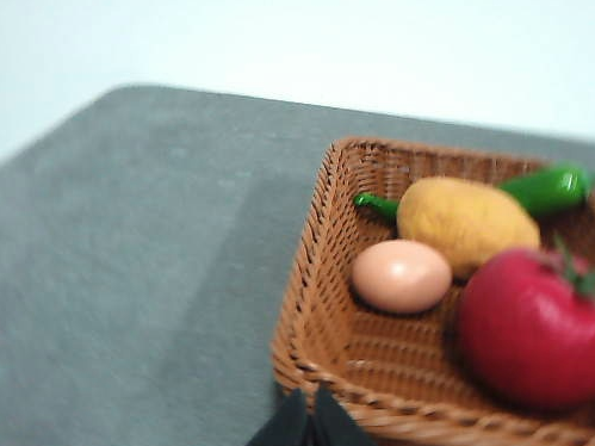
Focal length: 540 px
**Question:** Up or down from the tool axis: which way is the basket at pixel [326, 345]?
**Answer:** It's down in the gripper's frame.

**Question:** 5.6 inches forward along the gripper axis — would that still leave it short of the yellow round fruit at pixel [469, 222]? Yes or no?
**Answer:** yes

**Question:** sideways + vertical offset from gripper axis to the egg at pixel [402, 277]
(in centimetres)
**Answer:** Move the gripper 5.0 centimetres right and 3.7 centimetres down.

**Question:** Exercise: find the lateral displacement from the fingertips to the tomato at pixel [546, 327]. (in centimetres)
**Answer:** Maybe 10.2 centimetres right.

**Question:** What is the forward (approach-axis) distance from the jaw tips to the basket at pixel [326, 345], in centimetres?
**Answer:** 13.3 centimetres more.

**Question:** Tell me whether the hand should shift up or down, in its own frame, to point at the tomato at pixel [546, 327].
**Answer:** It's down in the gripper's frame.

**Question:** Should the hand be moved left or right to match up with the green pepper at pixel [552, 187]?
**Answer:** I'd say right.

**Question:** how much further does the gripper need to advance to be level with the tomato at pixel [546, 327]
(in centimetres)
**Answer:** Close to 11.0 centimetres.

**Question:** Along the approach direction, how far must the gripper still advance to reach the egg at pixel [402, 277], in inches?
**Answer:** Close to 7.0 inches.

